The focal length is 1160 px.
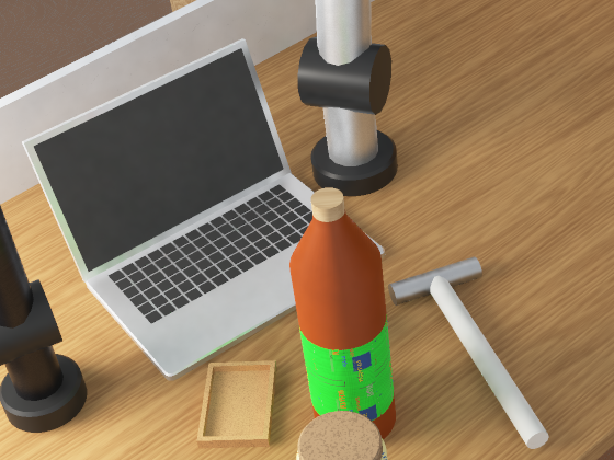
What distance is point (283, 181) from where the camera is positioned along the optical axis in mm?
1560

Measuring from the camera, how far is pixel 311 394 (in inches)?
47.62

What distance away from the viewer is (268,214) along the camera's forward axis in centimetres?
151.0

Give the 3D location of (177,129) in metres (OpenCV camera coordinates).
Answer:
(-0.165, -0.128, 1.474)

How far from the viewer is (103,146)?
4.686 feet

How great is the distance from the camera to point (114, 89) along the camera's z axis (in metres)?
1.646

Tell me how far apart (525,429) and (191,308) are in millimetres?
431

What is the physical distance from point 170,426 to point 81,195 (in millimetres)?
326

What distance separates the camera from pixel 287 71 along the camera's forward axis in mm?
1780

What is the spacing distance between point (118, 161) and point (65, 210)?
0.091m

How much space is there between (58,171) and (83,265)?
0.411 feet

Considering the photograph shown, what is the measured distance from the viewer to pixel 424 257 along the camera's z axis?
1434 mm

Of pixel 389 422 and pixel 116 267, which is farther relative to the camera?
pixel 116 267

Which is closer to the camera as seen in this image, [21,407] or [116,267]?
[21,407]

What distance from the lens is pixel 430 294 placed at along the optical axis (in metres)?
1.378

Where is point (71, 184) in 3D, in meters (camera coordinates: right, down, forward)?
(-0.288, -0.056, 1.418)

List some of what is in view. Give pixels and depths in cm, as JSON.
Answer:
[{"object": "tray", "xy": [237, 404], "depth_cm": 128.6}, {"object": "bottle", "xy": [343, 314], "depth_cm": 109.2}, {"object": "laptop", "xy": [180, 208], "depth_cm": 149.9}]
